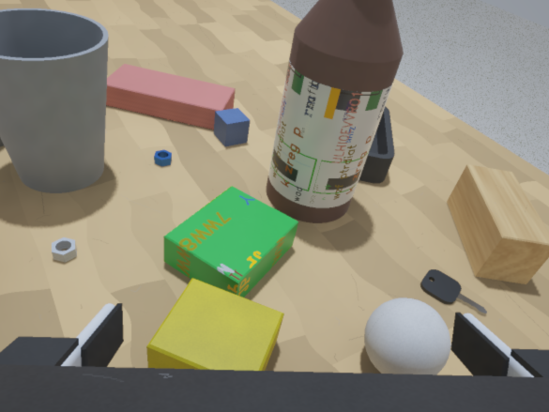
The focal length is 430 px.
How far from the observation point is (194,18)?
0.612 m

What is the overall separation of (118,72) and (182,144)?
0.347 ft

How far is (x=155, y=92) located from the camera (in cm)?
38.6

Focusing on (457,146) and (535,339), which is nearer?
(535,339)

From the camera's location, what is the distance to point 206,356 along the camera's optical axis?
194mm

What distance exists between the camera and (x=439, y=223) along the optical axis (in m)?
0.339

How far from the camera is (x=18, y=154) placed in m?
0.274

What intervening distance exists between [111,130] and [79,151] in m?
0.089

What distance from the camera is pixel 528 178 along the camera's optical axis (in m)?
0.414

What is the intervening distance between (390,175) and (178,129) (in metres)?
0.192

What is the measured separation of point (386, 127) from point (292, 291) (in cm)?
20.1

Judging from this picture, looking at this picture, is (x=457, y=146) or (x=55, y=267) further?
(x=457, y=146)

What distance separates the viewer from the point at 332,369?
0.228m

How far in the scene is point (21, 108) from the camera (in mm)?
246

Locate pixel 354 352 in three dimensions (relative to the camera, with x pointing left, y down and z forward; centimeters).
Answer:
(-4.4, 8.1, 23.8)

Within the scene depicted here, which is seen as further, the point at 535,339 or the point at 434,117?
the point at 434,117

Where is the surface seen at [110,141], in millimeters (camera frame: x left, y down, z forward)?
(136, -53, 355)

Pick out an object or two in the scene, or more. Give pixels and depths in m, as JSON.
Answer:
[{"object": "key", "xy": [447, 290], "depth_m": 0.282}, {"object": "bottle", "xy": [335, 94], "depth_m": 0.252}, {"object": "nut", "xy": [64, 245], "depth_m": 0.260}, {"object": "cup", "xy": [42, 93], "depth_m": 0.242}, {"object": "block", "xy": [215, 332], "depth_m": 0.204}, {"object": "box", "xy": [230, 242], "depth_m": 0.255}]
